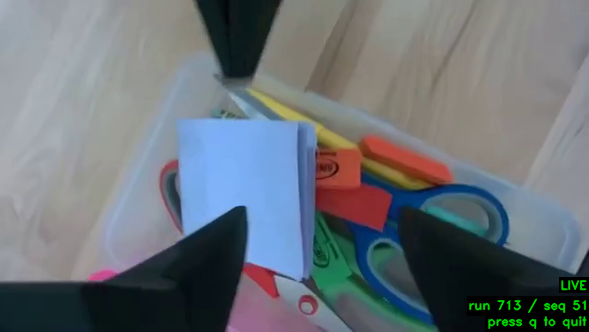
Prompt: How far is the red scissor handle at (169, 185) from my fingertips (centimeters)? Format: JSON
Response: {"answer_cm": 12.0}

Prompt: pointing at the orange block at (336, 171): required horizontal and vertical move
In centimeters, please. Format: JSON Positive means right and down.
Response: {"right_cm": 1.0, "down_cm": -0.3}

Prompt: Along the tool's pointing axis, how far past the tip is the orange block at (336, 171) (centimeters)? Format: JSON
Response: {"answer_cm": 4.5}

